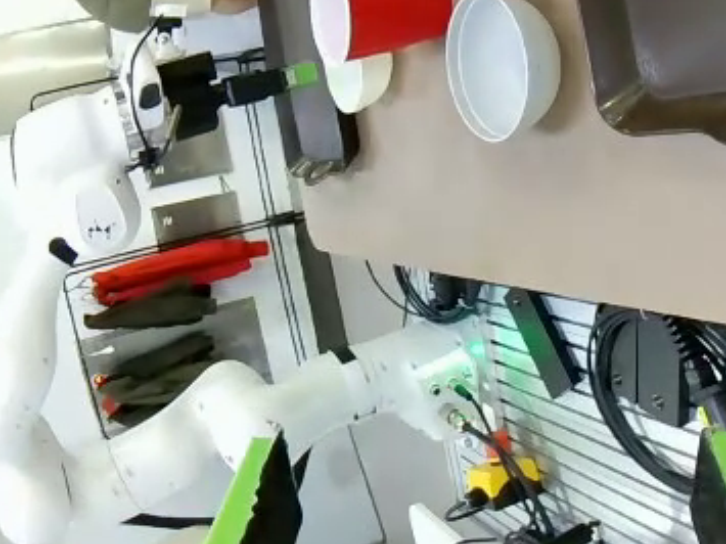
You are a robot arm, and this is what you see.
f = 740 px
Input: Need depth of pixel (x=133, y=350) from the camera. Answer in m. Answer in a sentence.
Output: The camera sees pixel (x=133, y=350) at a depth of 4.07 metres.
Input: Less than 10 metres from the camera: is that where pixel (x=338, y=485) is? True or false?
Output: True
Input: Would you say pixel (x=604, y=41) or pixel (x=277, y=166) is farther from the camera? Answer in a sentence.
Output: Of pixel (x=604, y=41) and pixel (x=277, y=166), the more remote from the camera is pixel (x=277, y=166).
Input: Which is farther from the spot the photo was taken from, pixel (x=88, y=58) or pixel (x=201, y=60)? Answer in a sentence.
Output: Ranking pixel (x=88, y=58) and pixel (x=201, y=60) by depth, the farther comes out as pixel (x=88, y=58).
Input: depth of pixel (x=391, y=213)
Answer in m. Answer in a sentence.
Output: The camera sees pixel (x=391, y=213) at a depth of 0.88 metres.
Input: Tell me how far it is between pixel (x=391, y=213) and pixel (x=201, y=60). Answer in m. Answer in a sentence.
Output: Measured in 3D, the distance from pixel (x=391, y=213) to pixel (x=201, y=60) is 0.29 metres.
